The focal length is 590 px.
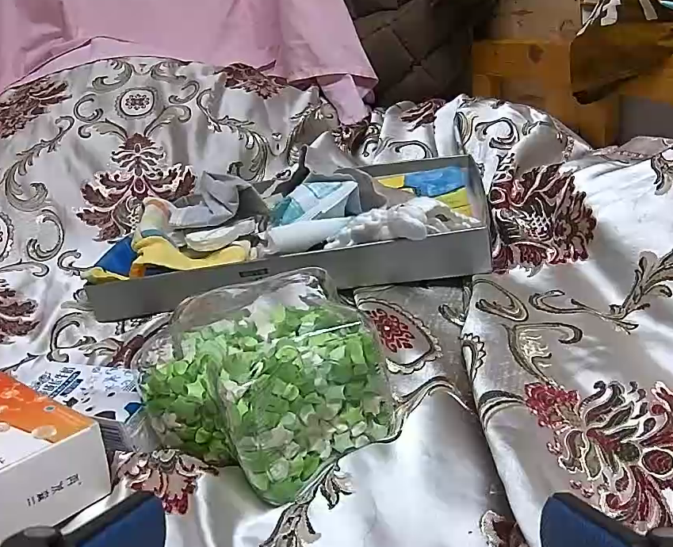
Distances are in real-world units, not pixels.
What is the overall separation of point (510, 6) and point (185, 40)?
63.5cm

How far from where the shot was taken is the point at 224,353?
31.9 cm

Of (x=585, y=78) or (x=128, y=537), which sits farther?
(x=585, y=78)

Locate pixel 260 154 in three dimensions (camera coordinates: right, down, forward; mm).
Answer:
(-99, -157, 758)

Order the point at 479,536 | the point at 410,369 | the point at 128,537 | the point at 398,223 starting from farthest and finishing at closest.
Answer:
the point at 398,223 > the point at 410,369 > the point at 479,536 > the point at 128,537

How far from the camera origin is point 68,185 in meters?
0.690

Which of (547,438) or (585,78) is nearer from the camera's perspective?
(547,438)

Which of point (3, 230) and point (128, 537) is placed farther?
point (3, 230)

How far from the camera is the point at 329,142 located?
0.762 m

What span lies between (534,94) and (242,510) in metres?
0.629

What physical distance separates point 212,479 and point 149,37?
1.022 metres

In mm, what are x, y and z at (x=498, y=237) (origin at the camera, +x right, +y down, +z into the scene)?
(132, -31, 471)

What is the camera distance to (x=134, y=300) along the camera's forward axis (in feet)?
1.568

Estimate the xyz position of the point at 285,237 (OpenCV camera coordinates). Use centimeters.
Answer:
(-3.8, -2.7, 44.2)

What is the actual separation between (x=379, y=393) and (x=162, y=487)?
124 mm

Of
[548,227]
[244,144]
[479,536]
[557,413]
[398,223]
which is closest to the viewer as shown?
[479,536]

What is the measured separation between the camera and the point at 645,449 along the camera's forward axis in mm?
231

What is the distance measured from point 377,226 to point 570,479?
24.4 cm

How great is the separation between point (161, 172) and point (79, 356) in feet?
1.203

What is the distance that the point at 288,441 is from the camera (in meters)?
0.279

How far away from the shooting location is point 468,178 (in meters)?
0.621

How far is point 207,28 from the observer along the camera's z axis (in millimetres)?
1097

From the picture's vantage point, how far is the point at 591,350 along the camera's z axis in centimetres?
30.8
